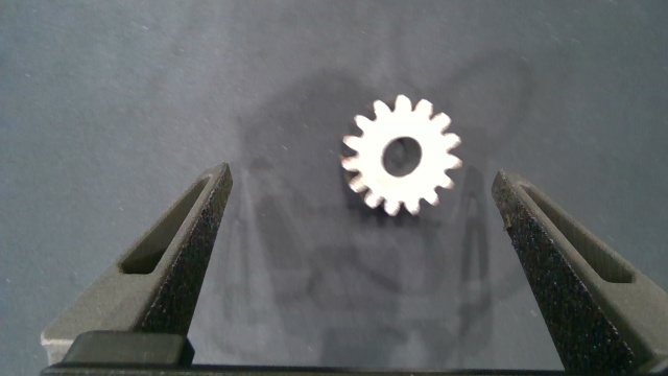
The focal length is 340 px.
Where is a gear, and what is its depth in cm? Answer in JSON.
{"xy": [402, 123], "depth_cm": 12.8}
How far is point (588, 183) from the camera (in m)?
0.158
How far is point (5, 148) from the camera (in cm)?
14.3
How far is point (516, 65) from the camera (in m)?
0.146
